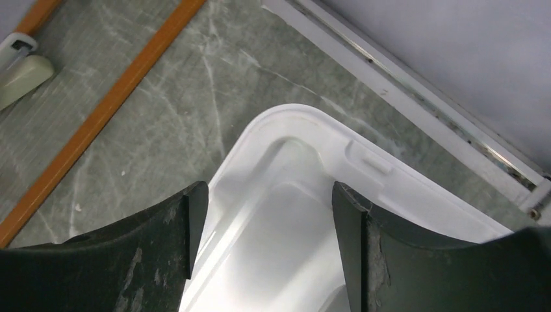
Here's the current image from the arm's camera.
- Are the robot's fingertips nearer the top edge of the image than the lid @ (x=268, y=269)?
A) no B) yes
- B)
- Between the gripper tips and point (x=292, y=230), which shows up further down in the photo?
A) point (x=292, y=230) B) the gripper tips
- A)
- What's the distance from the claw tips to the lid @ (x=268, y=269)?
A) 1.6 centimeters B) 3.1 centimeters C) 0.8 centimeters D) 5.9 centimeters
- D)
